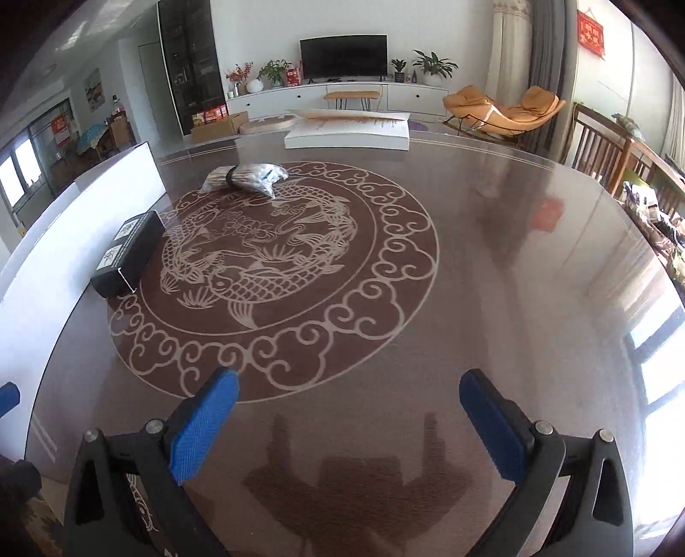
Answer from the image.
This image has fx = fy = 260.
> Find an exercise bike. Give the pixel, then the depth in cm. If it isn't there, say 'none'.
none
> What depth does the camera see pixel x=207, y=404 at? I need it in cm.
8
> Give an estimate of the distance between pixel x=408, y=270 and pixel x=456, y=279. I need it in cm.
4
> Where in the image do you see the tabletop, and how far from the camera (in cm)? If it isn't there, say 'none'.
x=492, y=265, 21 centimeters
